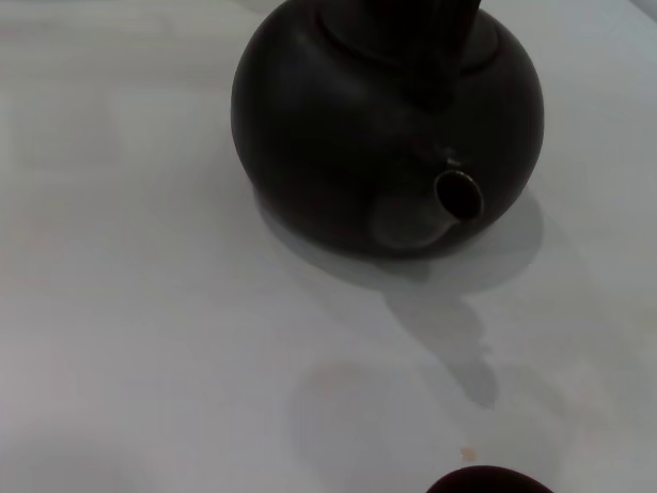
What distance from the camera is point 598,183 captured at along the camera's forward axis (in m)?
0.328

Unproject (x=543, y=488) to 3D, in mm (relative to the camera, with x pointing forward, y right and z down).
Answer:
(207, 68, 77)

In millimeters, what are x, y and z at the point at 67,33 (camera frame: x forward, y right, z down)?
(361, -144, -117)

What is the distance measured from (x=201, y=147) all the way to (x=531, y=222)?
0.520ft

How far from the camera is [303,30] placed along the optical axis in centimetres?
23.0

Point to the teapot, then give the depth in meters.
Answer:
[345,119], 0.216 meters

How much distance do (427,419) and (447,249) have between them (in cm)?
8.4

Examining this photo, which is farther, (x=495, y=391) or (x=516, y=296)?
(x=516, y=296)

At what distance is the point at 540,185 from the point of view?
0.320m

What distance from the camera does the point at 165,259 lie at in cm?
25.6

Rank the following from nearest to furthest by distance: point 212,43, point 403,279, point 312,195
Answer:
point 312,195 < point 403,279 < point 212,43

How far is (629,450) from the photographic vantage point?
0.729 ft

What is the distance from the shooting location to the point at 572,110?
0.374m

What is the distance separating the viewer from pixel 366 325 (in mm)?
246

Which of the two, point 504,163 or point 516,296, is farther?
point 516,296

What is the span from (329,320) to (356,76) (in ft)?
0.295

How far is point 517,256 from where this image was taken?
28.3 cm

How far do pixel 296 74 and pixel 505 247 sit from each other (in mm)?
123
